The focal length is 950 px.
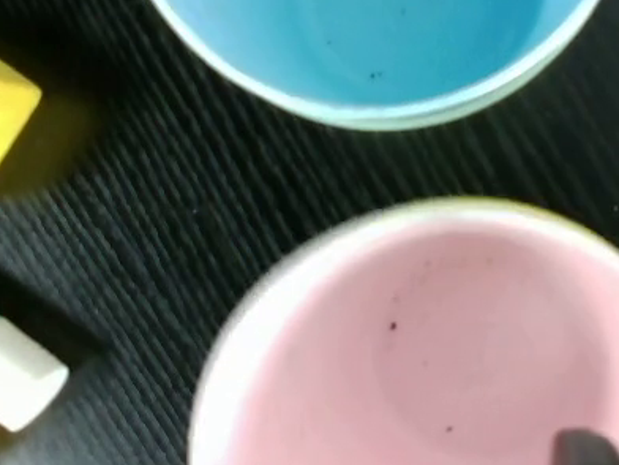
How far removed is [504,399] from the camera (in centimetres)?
22.7

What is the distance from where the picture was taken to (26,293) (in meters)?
0.247

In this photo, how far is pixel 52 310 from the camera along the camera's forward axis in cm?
24.6

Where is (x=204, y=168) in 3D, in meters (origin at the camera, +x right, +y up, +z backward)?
(-0.026, 0.016, -0.239)

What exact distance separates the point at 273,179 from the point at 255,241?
0.053 ft

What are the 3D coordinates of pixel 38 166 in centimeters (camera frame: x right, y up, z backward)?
(-6.8, 1.7, -24.6)

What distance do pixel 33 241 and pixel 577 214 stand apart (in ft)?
0.441

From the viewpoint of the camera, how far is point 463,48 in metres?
0.225

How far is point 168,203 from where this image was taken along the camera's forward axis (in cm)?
24.0

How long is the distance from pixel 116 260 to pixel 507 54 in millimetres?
108

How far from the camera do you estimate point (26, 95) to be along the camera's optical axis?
24.1 cm

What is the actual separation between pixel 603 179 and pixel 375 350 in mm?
68

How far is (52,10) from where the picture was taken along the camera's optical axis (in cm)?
24.5

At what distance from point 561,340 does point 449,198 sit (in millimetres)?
43

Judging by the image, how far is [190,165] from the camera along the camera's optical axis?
23.9 centimetres

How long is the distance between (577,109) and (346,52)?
0.056 meters

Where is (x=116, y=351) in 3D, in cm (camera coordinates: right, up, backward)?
(-4.8, -3.0, -24.2)

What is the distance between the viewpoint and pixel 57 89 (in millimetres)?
245
